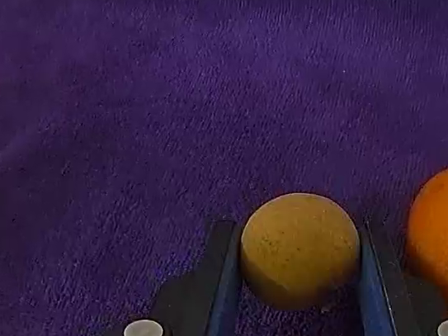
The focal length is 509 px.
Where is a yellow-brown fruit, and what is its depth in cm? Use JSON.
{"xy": [300, 248], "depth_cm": 10.4}
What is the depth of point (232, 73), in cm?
17.2
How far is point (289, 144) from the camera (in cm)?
15.4
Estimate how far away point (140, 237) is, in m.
0.140
